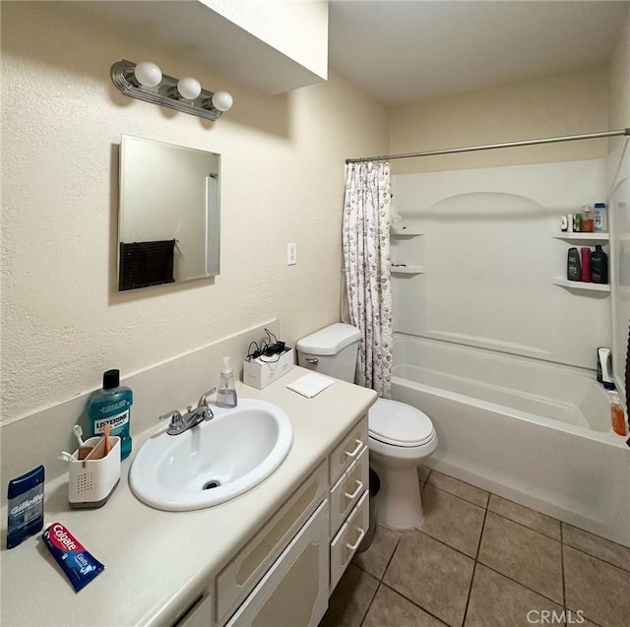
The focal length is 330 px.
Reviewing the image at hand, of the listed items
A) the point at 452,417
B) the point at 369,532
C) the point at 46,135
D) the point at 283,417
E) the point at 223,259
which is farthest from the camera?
the point at 452,417

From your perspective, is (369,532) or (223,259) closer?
(223,259)

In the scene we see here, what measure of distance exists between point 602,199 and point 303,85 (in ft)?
6.36

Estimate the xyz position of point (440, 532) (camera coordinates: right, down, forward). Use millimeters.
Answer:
(640, 1114, 1678)

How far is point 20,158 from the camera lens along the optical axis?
81cm

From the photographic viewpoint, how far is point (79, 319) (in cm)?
95

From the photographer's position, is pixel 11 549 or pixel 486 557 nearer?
pixel 11 549

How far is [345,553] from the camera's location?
4.10ft

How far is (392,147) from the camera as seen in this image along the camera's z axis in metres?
2.67

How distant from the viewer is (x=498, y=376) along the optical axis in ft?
8.05

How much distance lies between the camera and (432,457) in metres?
2.09

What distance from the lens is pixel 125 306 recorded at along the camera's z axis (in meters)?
1.05

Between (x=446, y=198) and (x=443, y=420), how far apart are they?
5.33 ft

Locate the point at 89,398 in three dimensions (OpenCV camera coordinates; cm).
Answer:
(-66, 25, 96)

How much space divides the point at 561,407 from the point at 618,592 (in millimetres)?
1046

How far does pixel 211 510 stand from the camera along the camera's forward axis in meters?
0.79

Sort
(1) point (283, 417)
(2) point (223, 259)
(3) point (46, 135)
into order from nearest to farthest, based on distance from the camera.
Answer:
1. (3) point (46, 135)
2. (1) point (283, 417)
3. (2) point (223, 259)

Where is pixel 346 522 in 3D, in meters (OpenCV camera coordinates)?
(0.12, 0.79, 1.25)

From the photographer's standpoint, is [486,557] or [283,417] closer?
[283,417]

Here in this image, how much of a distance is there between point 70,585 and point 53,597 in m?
0.03

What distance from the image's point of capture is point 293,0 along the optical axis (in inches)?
45.6

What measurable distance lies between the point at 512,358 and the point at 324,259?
1.60 metres

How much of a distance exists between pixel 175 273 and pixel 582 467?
6.86 feet
